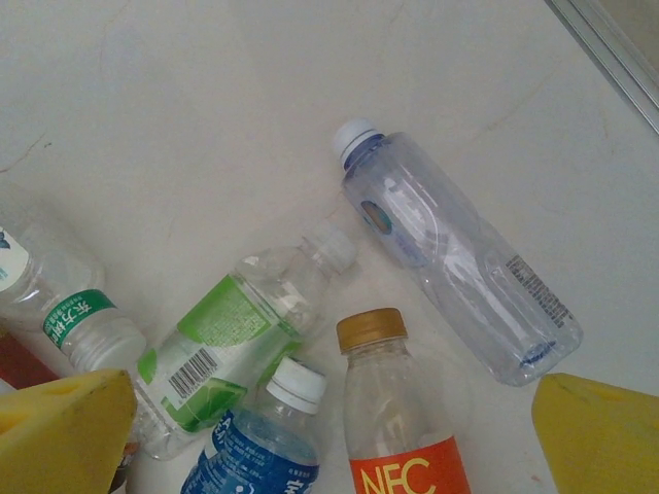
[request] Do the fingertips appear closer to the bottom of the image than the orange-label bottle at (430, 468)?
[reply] No
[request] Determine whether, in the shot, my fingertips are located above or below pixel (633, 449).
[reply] Above
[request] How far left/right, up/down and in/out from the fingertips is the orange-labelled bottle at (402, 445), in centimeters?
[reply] Right by 3.5 centimetres / down by 10.2 centimetres / forward by 6.4 centimetres
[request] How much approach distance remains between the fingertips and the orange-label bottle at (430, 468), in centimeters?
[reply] 5.4 centimetres
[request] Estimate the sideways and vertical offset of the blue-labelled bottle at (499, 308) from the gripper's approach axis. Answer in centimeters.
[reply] Right by 8.7 centimetres / down by 5.0 centimetres
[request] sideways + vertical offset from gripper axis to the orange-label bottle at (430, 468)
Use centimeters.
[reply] Right by 4.7 centimetres / down by 10.7 centimetres
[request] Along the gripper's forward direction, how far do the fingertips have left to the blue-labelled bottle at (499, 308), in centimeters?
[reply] 10.5 centimetres
